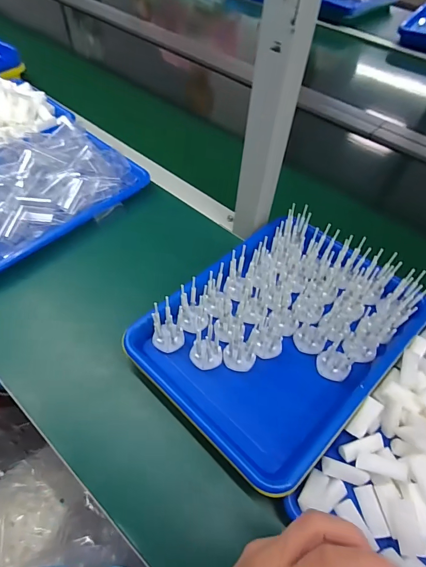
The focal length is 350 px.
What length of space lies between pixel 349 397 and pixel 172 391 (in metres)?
0.201

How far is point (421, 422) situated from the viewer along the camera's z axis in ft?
1.236

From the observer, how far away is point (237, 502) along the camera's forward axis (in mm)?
358

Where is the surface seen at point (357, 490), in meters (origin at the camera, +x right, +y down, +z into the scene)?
(0.148, 0.215, 0.341)

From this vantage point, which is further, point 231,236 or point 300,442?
point 231,236

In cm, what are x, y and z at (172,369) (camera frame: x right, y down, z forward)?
(-4.9, 10.6, 40.4)

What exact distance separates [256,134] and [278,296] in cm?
20.4

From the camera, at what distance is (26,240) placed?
0.525 meters

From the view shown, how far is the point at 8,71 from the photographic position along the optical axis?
0.863 metres

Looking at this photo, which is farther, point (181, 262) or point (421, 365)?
point (181, 262)

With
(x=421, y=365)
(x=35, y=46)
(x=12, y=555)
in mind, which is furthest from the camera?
(x=35, y=46)

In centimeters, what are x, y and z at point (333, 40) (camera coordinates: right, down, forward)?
(54.2, -108.4, 174.9)

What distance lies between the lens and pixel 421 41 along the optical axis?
1204mm

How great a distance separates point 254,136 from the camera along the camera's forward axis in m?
0.459

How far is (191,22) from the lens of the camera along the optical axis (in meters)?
2.146

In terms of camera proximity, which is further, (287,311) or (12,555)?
(12,555)

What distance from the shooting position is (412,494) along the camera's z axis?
0.320 metres

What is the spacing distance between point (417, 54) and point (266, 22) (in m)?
1.170

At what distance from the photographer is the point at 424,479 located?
32.0cm

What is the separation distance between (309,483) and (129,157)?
23.50 inches

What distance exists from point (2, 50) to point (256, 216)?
0.785 metres

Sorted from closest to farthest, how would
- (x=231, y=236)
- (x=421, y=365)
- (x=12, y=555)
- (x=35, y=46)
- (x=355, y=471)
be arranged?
(x=355, y=471)
(x=421, y=365)
(x=231, y=236)
(x=12, y=555)
(x=35, y=46)

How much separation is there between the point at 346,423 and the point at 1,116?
0.805m
